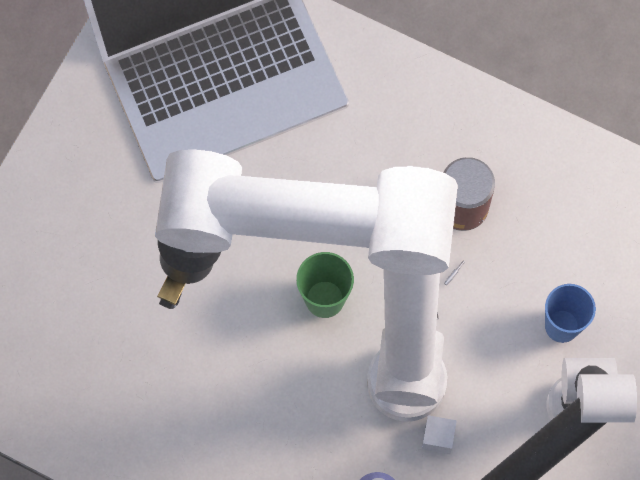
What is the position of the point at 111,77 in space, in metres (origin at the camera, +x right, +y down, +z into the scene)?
(-0.301, -0.235, 2.838)

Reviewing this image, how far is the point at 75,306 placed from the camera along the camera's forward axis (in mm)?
2748

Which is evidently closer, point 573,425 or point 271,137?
point 573,425

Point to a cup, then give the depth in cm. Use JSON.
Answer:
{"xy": [325, 283], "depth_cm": 275.4}

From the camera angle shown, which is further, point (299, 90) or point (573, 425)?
point (299, 90)

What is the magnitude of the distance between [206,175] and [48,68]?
71.97 inches

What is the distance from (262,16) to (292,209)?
0.86 metres

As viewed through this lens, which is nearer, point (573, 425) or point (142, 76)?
point (573, 425)

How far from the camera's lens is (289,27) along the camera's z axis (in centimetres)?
286.1

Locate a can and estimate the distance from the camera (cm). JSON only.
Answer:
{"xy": [471, 191], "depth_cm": 268.3}

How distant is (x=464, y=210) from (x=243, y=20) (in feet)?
1.48

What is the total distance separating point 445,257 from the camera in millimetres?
2002

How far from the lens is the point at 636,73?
12.693 feet

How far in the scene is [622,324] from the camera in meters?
2.74

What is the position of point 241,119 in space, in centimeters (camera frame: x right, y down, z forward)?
(-11.3, -17.3, 281.9)

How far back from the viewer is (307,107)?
111.21 inches

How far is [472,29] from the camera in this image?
12.784ft

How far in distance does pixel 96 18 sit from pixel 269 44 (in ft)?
0.87

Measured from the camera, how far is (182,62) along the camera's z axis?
9.332ft
